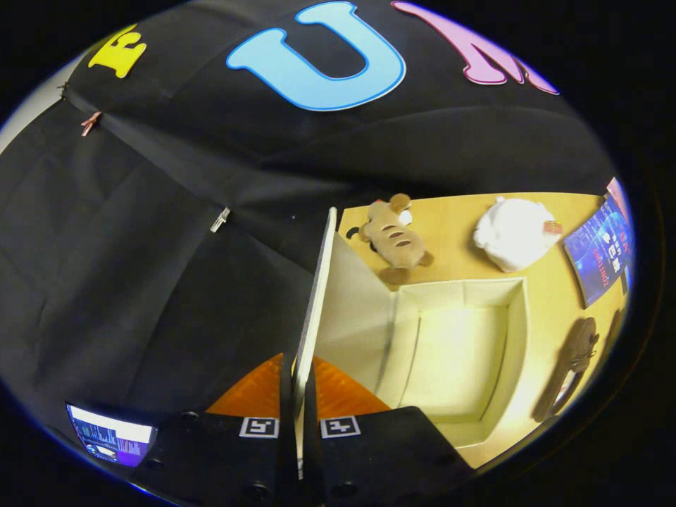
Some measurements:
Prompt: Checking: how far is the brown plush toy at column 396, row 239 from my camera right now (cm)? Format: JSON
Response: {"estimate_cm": 51.2}

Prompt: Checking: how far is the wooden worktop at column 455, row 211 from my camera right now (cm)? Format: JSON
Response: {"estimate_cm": 54.0}

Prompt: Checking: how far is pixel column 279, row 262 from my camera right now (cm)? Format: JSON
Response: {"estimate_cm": 92.7}

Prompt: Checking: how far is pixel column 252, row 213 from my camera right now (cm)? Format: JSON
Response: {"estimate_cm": 80.7}

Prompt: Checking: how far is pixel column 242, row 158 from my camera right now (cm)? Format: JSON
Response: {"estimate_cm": 62.8}

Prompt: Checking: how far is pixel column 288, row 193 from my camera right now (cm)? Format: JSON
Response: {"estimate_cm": 76.6}

